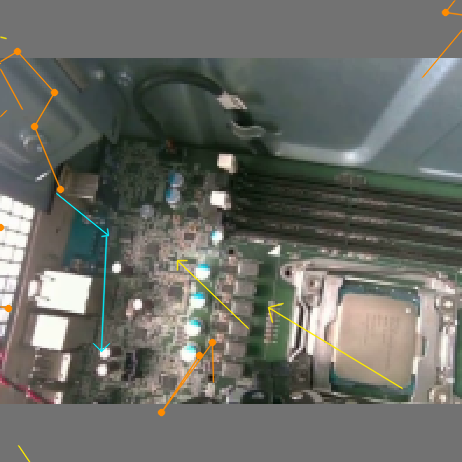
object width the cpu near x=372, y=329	4.1 cm
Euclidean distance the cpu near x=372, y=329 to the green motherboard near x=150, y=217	13.3 cm
